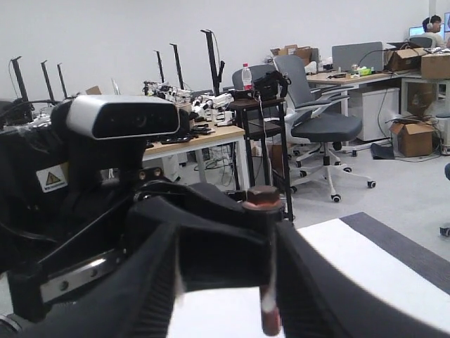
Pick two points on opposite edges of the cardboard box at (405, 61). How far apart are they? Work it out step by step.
Real size ≈ 19.2 cm
Edge pixels: (405, 49), (406, 70)
Apparent size = √((406 − 405)² + (70 − 49)²) = 21 px
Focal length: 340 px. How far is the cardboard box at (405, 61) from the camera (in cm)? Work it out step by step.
Depth = focal length × real size ÷ apparent size = 340 × 19.2 ÷ 21 = 310.9 cm
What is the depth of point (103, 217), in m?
0.189
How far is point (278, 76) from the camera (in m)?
2.119
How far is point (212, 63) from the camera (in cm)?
211.0
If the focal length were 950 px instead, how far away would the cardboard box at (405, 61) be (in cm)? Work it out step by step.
Depth = focal length × real size ÷ apparent size = 950 × 19.2 ÷ 21 = 868.6 cm
